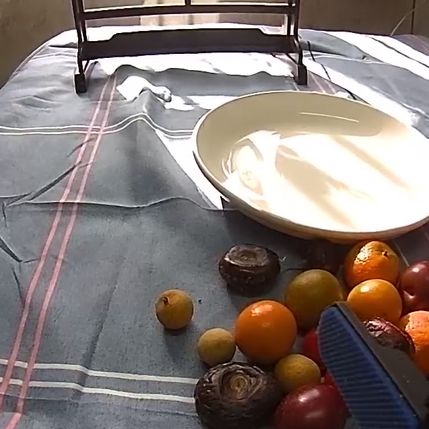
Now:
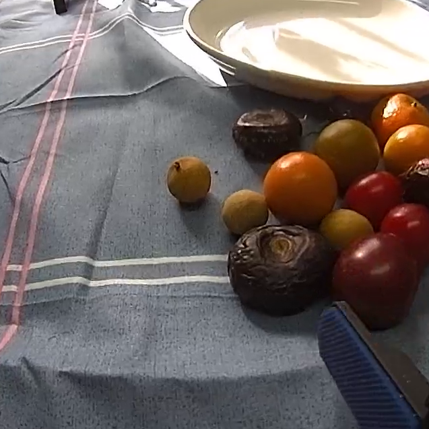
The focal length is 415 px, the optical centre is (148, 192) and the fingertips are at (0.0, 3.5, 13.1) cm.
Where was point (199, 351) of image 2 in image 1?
out of view
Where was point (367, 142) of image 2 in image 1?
[332, 292]
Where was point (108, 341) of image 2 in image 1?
out of view
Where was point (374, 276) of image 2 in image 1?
[308, 419]
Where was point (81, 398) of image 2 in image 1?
out of view
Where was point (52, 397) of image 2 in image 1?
out of view
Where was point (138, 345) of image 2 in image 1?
out of view
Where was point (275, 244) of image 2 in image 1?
[234, 382]
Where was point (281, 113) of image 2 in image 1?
[264, 253]
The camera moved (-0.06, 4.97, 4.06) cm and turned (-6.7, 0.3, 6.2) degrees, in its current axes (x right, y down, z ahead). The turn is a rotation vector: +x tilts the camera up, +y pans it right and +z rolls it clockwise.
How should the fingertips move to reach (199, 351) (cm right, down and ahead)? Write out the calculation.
In image 1: out of view, so can't triangulate
Depth ~ 15.3 cm
Right of the camera ~ 2.0 cm
Down from the camera ~ 6.2 cm
From the fingertips = (right, down, depth) - fingertips = (2.0, 6.2, 15.3) - (0.0, 3.5, 13.1) = (2.0, 2.7, 2.2) cm
Between the fingers? no
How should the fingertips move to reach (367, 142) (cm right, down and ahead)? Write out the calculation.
In image 1: (332, 292)
Lens distortion: too large to triangulate
Depth ~ 20.0 cm
Right of the camera ~ 11.8 cm
Down from the camera ~ -2.7 cm
From the fingertips = (right, down, depth) - fingertips = (11.8, -2.7, 20.0) - (0.0, 3.5, 13.1) = (11.8, -6.2, 6.9) cm
Between the fingers? no
